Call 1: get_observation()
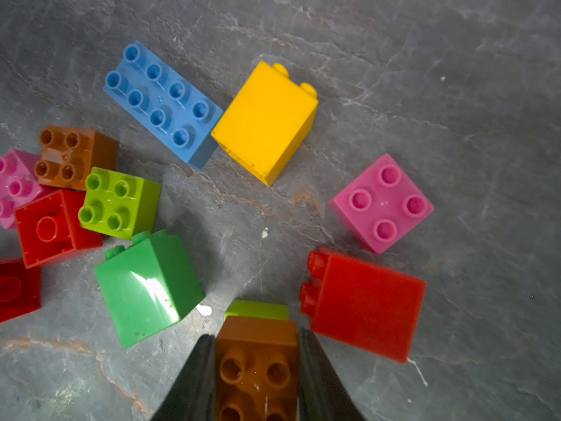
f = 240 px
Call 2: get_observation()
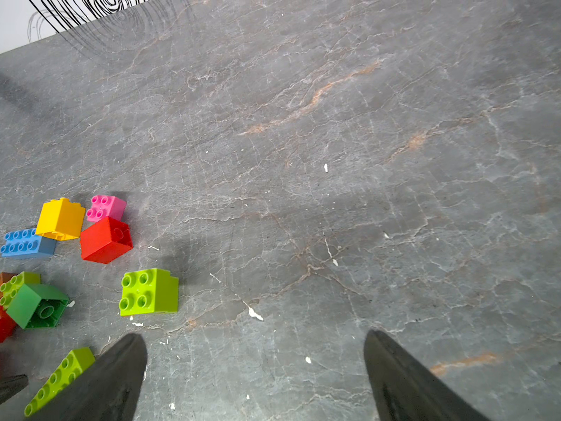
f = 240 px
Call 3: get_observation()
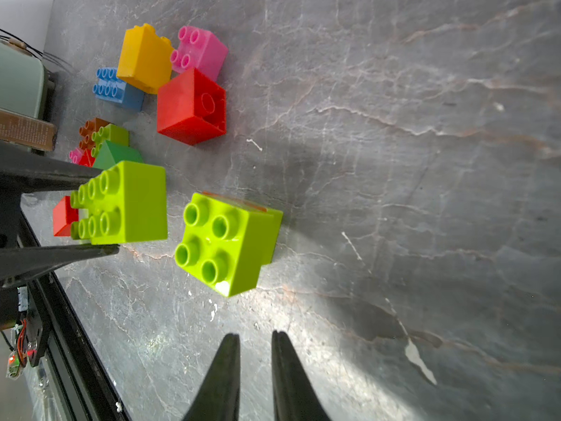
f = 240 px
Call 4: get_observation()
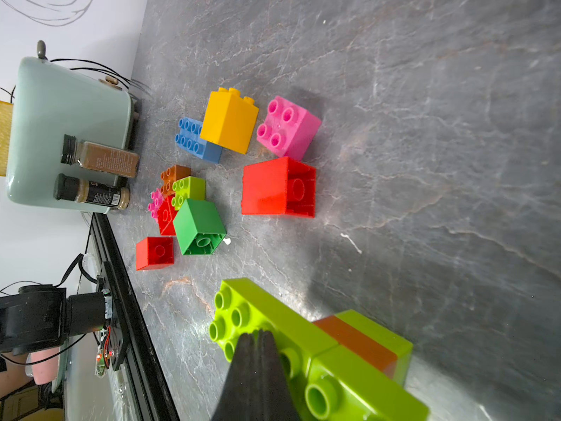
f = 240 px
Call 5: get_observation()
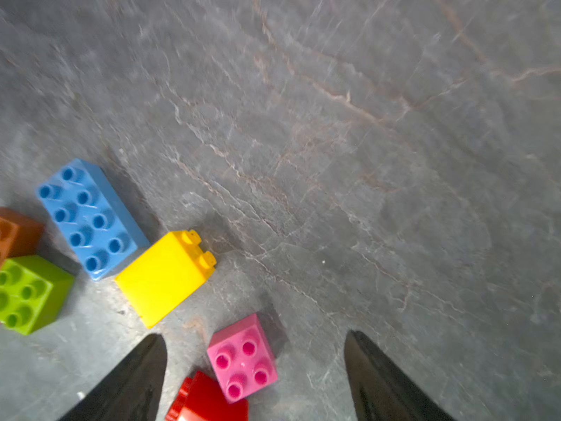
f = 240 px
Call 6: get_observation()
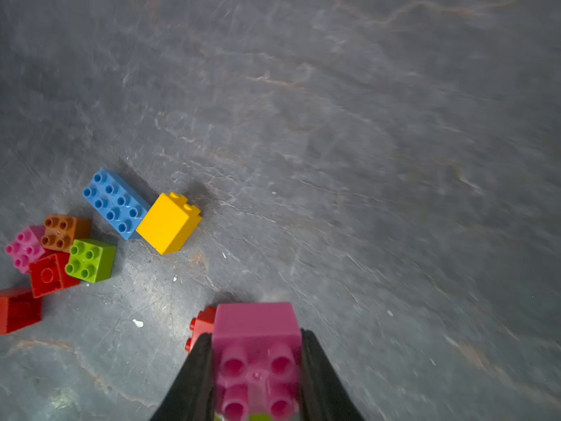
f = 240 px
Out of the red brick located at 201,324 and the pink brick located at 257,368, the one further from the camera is the red brick.
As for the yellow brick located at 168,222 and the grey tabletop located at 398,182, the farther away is the grey tabletop.
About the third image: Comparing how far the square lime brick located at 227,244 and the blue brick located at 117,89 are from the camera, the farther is the blue brick.
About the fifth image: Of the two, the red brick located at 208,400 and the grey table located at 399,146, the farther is the grey table.
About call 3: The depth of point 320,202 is 133 mm.
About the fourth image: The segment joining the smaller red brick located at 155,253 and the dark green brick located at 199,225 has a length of 109 mm.
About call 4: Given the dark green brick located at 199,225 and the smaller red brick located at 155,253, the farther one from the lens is the smaller red brick.
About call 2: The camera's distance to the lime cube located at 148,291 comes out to 177 mm.
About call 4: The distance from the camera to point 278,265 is 174 mm.
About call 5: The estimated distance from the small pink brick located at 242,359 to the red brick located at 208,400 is 30 mm.
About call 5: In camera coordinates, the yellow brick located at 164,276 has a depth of 119 mm.
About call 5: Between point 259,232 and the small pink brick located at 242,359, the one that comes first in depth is the small pink brick located at 242,359.
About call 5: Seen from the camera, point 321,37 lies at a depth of 169 mm.
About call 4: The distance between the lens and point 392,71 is 137 mm.
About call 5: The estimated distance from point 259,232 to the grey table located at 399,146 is 110 mm.
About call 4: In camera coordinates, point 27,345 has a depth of 292 mm.
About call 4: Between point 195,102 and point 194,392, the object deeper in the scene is point 195,102.
